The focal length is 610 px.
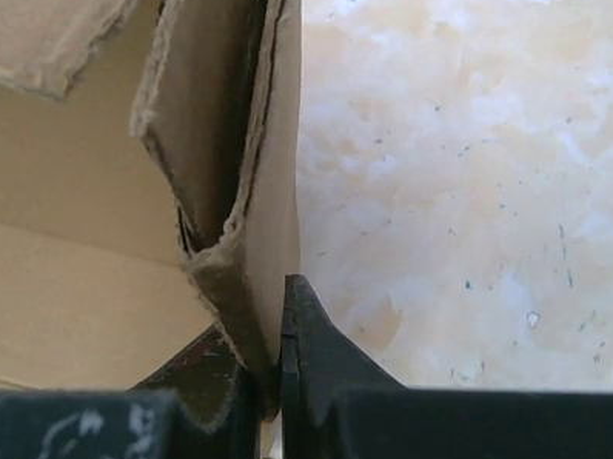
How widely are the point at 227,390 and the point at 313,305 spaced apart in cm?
4.6

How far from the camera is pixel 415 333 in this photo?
230 millimetres

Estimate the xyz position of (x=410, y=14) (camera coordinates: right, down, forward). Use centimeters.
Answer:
(4.6, -9.6, 26.8)

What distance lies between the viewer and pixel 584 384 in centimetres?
22.1

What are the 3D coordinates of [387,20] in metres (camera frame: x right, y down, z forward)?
(0.036, -0.093, 0.268)

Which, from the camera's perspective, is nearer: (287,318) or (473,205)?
(287,318)

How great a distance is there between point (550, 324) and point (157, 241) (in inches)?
5.96

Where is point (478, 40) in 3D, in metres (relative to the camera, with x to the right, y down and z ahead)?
(0.074, -0.082, 0.262)

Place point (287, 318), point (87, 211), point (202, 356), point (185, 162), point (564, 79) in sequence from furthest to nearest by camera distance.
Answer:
point (564, 79) → point (87, 211) → point (287, 318) → point (202, 356) → point (185, 162)

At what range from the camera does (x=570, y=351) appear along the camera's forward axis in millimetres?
224

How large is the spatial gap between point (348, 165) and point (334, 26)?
0.221 ft

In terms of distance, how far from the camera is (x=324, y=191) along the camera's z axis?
24.8 cm

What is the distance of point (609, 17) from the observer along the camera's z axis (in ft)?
0.855

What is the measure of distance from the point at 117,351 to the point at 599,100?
0.220 m

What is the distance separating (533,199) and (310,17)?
12.5cm

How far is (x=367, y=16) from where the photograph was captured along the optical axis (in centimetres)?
27.0

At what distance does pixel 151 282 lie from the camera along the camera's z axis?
9.50 inches

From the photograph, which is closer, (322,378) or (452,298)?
(322,378)

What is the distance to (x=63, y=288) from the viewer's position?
0.242 m

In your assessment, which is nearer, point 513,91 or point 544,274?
point 544,274

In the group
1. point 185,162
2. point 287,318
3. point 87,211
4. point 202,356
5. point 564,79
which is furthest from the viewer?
point 564,79

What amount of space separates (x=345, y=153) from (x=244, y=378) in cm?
17.4

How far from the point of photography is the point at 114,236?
23.5cm
